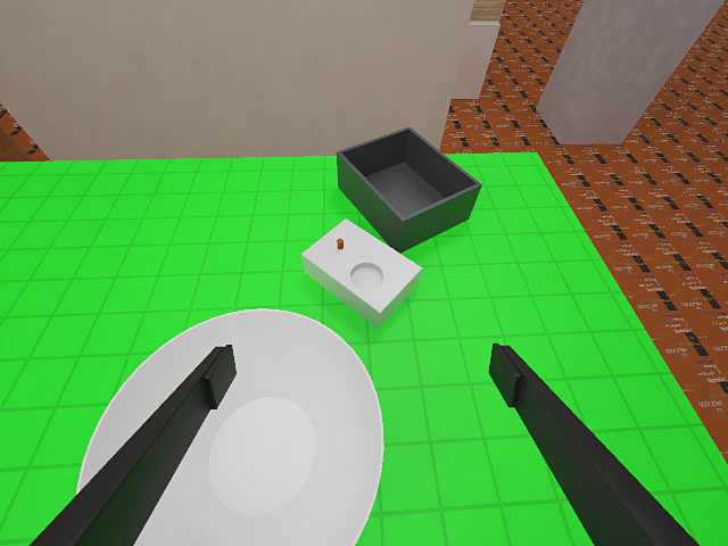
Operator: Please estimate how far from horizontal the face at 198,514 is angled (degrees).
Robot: about 52°
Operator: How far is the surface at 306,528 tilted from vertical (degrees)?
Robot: about 37°
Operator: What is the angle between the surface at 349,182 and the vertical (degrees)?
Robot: about 0°
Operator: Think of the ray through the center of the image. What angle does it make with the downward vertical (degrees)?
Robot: about 36°
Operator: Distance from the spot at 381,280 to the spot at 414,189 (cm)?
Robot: about 12 centimetres
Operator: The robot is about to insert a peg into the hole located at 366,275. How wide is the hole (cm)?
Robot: about 2 centimetres
